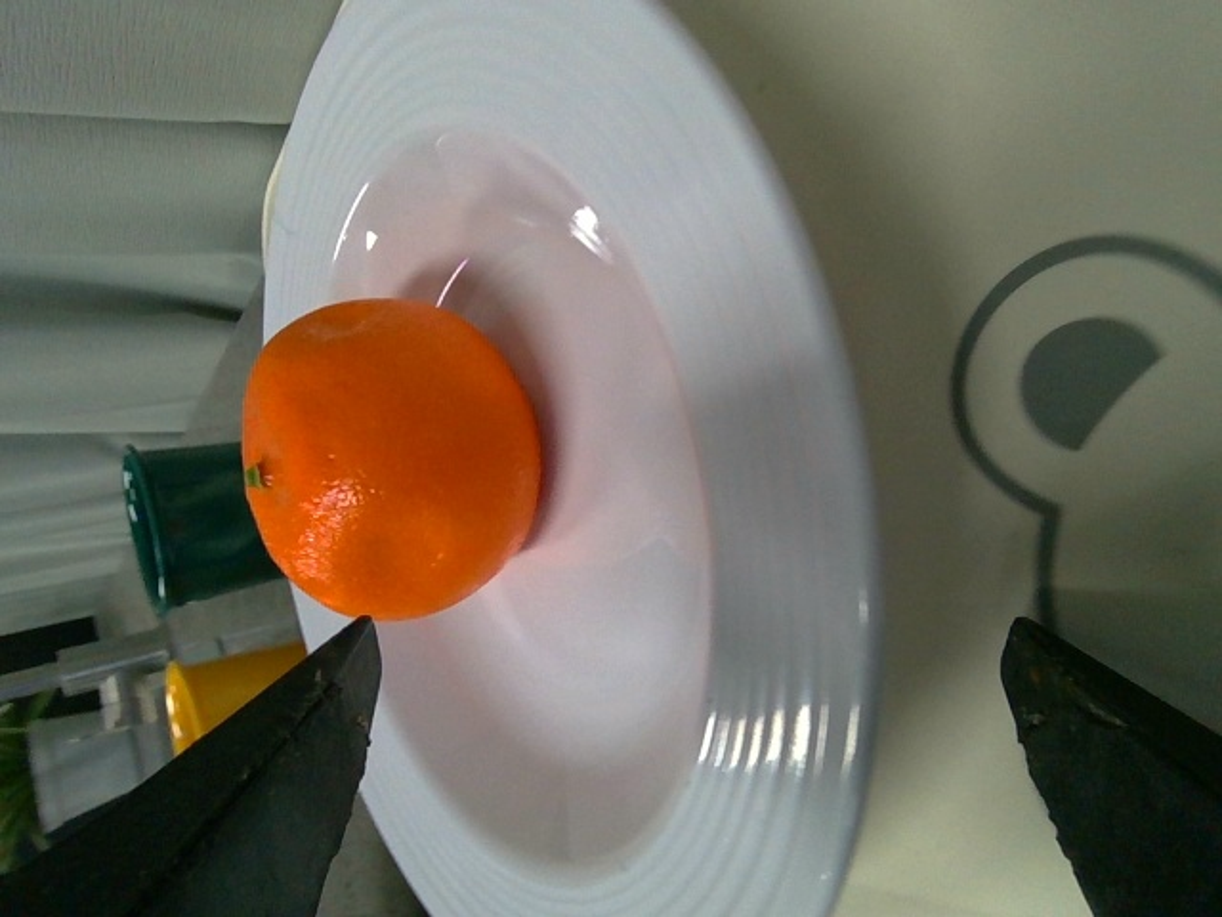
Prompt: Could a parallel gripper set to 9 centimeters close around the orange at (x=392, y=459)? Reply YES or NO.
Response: YES.

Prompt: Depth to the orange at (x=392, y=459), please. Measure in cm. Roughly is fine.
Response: 15

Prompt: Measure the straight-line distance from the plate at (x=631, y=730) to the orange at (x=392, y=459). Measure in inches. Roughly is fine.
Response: 3

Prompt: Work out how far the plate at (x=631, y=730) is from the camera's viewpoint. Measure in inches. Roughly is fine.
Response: 6

